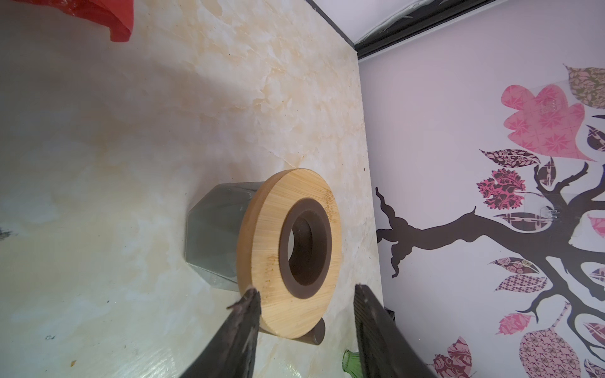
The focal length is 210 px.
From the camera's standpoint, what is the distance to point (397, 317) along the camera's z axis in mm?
633

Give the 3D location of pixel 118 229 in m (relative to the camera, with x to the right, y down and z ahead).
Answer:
(-0.130, 0.032, 0.146)

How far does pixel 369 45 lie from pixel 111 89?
60.8cm

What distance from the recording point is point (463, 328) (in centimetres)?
53.8

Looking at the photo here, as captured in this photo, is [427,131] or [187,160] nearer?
[187,160]

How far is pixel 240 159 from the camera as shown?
0.763ft

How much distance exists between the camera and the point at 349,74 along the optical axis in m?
0.505

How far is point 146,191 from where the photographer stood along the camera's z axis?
160 millimetres

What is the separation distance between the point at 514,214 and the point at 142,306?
0.653 meters

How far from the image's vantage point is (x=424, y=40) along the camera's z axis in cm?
52.7

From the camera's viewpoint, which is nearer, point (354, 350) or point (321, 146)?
point (321, 146)

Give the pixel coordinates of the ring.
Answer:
[272, 249]

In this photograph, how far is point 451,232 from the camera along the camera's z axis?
0.533 m

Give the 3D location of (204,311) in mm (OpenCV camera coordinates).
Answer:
(-91, 110, 189)

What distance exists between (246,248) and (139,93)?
0.480 feet

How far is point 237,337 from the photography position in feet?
0.217

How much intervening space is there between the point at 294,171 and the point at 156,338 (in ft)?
0.521

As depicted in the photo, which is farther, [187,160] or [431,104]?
[431,104]
